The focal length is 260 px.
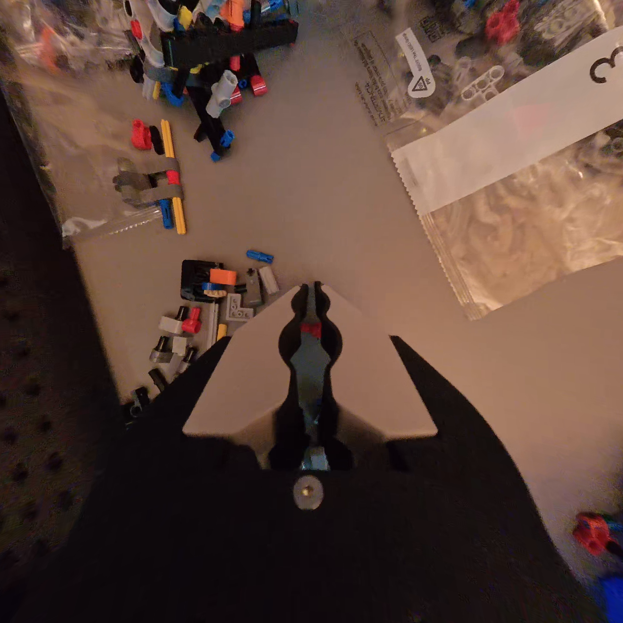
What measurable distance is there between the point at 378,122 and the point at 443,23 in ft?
0.207

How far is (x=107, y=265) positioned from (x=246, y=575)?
188 mm

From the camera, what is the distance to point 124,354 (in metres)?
0.164

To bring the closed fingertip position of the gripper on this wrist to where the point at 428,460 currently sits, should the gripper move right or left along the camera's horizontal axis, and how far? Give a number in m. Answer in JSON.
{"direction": "right", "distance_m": 0.026}

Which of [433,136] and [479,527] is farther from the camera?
[433,136]

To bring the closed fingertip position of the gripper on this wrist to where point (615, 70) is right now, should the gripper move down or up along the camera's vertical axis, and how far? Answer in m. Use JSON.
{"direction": "up", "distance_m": 0.104}

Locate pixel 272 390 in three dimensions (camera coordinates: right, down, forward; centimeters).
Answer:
(-1.1, 2.2, 7.4)

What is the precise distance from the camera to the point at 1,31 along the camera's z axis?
0.163 m

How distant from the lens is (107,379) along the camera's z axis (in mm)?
161

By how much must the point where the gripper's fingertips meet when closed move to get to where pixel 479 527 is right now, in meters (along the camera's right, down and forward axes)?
(0.028, 0.052, -0.107)

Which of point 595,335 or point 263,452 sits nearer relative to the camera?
point 263,452

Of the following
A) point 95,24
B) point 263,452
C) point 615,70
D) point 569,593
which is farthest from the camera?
point 95,24

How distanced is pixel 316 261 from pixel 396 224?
51mm

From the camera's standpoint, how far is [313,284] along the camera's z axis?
0.513 feet

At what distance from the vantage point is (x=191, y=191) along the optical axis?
16.3cm

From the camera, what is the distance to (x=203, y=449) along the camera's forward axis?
0.197ft

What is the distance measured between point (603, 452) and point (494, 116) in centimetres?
19.1

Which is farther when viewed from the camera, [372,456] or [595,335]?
[595,335]

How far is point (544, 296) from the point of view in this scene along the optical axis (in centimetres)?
14.4

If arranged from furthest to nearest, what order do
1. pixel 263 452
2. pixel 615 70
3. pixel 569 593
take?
pixel 615 70
pixel 263 452
pixel 569 593

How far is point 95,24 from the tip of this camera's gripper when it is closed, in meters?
0.208

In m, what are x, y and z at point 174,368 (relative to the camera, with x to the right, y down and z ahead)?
(-0.085, 0.035, 0.162)

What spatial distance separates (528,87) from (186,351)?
23.7cm

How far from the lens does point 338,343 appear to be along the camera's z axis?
0.094 metres

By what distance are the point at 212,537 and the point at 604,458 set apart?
20.2 cm

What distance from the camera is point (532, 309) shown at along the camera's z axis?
145 millimetres

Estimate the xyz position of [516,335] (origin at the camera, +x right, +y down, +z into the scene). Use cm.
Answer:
(11.4, 1.3, 14.5)
